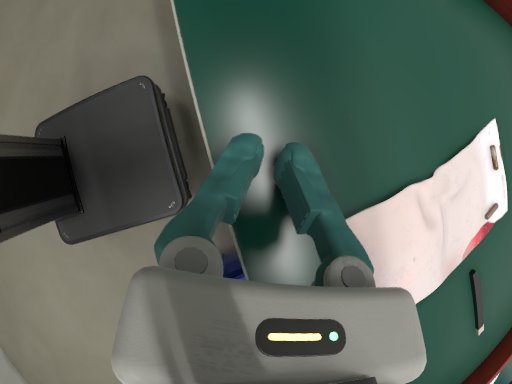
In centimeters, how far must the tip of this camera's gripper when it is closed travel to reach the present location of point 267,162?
1.0

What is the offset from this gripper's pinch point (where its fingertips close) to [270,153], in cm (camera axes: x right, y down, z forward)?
(0.1, -0.3, 0.9)

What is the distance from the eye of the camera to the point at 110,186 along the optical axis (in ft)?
1.975

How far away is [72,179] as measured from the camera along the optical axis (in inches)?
22.67

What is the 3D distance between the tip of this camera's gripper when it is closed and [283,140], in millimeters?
16

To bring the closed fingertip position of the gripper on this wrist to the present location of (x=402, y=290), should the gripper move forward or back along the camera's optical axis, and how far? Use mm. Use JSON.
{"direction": "back", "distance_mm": 67}

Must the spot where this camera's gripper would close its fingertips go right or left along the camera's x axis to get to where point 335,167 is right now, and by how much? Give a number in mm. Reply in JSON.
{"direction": "right", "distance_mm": 39}

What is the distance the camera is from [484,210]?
159 mm

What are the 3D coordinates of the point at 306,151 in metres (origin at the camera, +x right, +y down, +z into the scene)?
(0.023, -0.018, 0.110)

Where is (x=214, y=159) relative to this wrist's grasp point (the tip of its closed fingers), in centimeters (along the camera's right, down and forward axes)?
(-2.8, 0.1, 0.6)

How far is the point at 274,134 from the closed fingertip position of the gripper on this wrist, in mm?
16

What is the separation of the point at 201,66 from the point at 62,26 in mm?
1241

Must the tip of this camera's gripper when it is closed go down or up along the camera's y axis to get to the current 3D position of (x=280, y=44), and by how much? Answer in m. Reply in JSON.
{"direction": "up", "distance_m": 0.066}

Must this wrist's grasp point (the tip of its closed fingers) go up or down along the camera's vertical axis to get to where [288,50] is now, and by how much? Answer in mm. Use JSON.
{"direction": "up", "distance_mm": 63}

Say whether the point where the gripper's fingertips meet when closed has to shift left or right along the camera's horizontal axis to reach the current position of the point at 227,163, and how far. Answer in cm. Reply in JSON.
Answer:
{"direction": "left", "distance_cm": 1.8}

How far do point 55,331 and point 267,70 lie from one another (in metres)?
1.544

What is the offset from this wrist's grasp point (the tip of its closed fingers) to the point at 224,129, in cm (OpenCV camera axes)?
(-2.3, -1.5, 0.4)

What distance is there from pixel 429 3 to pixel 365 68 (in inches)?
4.61

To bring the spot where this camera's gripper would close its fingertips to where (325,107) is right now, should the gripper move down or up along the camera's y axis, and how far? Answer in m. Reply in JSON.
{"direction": "up", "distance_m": 0.030}

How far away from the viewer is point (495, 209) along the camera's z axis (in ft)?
0.513
